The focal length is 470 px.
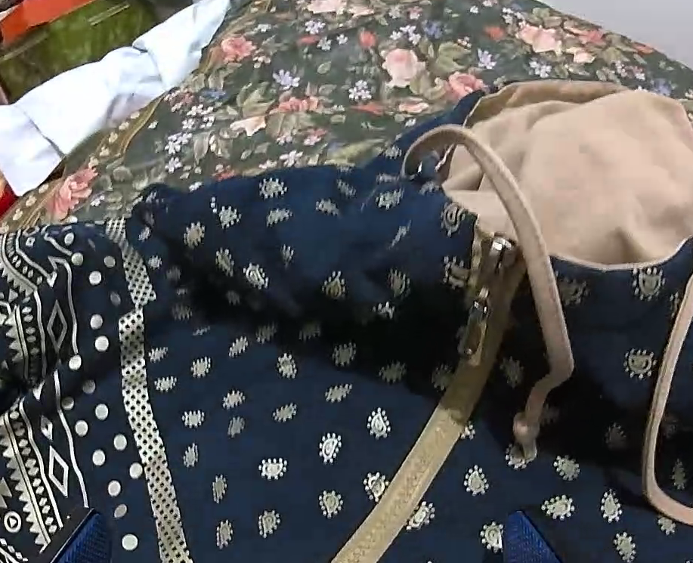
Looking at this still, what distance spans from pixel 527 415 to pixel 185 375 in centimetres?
17.5

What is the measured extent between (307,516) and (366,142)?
0.241 m

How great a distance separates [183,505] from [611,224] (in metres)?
0.209

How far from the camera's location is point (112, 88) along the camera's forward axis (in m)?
0.496

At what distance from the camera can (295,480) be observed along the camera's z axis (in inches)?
7.09

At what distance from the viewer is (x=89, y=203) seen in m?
0.330

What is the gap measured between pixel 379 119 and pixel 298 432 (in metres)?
0.260

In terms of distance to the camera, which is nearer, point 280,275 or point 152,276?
point 280,275

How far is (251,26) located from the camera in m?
0.513

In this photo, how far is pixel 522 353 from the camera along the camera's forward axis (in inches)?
7.20

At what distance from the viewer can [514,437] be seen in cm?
17.2

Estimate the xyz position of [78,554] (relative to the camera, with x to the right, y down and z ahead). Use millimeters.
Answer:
(-60, 58, 77)

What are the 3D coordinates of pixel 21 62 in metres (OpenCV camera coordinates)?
(-1.005, -0.785, 1.120)

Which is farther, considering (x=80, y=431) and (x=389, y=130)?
(x=389, y=130)

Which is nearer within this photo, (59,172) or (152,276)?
(152,276)

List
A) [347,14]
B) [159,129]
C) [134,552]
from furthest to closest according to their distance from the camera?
[347,14] → [159,129] → [134,552]

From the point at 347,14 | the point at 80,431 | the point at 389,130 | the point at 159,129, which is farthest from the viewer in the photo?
the point at 347,14

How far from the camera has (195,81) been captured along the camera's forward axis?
1.472ft

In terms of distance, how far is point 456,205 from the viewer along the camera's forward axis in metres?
0.135

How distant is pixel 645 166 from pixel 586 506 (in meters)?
0.123

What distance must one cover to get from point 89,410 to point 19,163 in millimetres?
371

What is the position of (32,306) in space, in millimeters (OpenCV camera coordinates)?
(-178, 6, 222)

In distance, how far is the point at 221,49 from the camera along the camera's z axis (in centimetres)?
48.0
